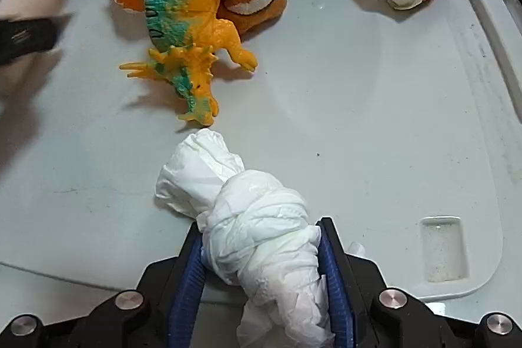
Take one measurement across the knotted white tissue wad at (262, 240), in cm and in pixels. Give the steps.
Actual size ≈ 3.3 cm
Edge pixels: (211, 269), (308, 215)
Size in the image = √((308 − 211)² + (269 − 215)²) = 111 px
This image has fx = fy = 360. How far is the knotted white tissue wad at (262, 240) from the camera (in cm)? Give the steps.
Depth = focal length × actual size / size in the image = 360 × 3.3 / 111 = 10.7 cm
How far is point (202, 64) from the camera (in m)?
0.147
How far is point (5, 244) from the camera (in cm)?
12.9
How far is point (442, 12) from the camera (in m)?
0.196
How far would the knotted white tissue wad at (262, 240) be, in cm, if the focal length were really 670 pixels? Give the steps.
Depth = focal length × actual size / size in the image = 670 × 3.3 / 111 = 19.9 cm
